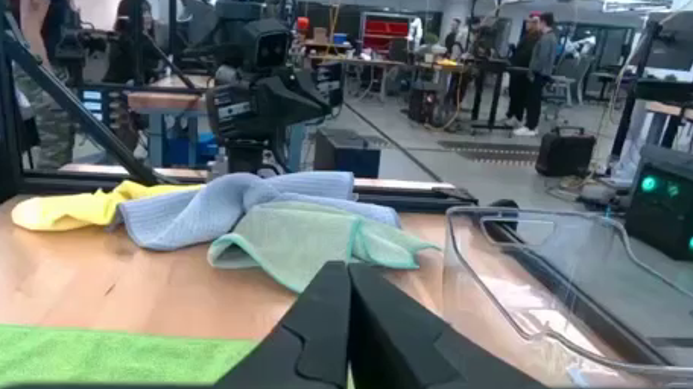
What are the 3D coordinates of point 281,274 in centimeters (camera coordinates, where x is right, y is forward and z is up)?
(-7.1, 52.7, -8.6)

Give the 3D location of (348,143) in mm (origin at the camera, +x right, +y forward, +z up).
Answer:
(2, 1514, 153)

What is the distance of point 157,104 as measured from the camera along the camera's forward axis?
4.299ft

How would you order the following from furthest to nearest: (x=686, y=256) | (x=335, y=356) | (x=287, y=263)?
(x=686, y=256)
(x=287, y=263)
(x=335, y=356)

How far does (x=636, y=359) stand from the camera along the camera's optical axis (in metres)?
0.476

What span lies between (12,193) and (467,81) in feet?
9.068

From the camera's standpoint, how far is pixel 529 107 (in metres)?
2.928

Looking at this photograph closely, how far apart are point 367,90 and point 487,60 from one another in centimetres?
77.6

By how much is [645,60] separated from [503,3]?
54.17 inches

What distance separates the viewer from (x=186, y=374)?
372 mm

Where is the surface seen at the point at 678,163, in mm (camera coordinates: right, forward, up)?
(1261, 2014, 116)

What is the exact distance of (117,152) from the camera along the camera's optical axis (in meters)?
0.643

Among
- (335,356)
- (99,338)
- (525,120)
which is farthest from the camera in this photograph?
(525,120)

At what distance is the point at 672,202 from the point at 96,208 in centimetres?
211.1

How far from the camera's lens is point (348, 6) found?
329.4 centimetres

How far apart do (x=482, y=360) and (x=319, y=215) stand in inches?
20.00

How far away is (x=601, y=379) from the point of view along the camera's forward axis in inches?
17.29

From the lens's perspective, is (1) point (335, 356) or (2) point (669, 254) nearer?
(1) point (335, 356)

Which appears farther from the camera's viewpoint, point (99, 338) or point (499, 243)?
point (499, 243)

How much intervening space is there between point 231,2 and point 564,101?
2.667m

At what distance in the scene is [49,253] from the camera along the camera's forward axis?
54.6 cm

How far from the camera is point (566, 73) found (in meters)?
3.005

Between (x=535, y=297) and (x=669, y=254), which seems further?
(x=669, y=254)
